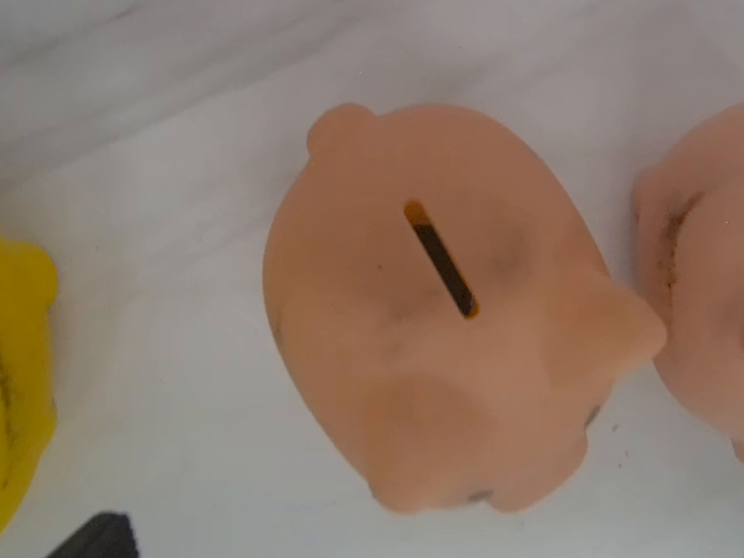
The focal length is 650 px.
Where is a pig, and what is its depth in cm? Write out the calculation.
Pixel: (456, 325)
Opposite edges: (304, 400), (573, 204)
Size in pixels = sqrt((573 - 304)**2 + (400 - 204)**2) = 333 px
Actual size ~ 8.7 cm
Distance = focal length * actual size / size in pixels = 650 * 8.7 / 333 = 17.0 cm
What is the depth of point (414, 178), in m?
0.168
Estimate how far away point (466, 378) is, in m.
0.156
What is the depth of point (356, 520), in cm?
24.6
